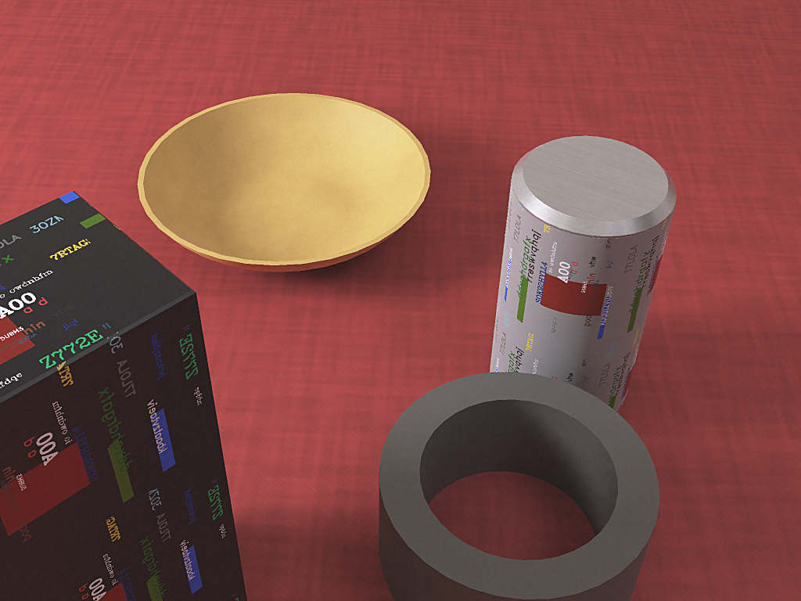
Operator: Can you tell me which is farther away, the can at pixel (580, 262) or the bowl at pixel (284, 181)?
Robot: The bowl
Operator: What is the true 3D distance from the can at pixel (580, 262) to the bowl at pixel (284, 181)? Measure in cm.
Robot: 25.3 centimeters
Operator: Estimate the distance from the camera to the spot at (536, 163). Measure in cm.
Robot: 40.7 centimeters
Operator: Straight-line distance, the spot at (536, 163) to the spot at (319, 398)? Measure in cm.
Robot: 15.4 centimeters
Operator: how far past the spot at (668, 210) is the spot at (319, 398), depth-wise
Measure in cm.
Robot: 8.3 centimeters
Operator: Tell me which of the spot at (171, 92) and the spot at (594, 223) sits nearer to the lens.
Robot: The spot at (594, 223)
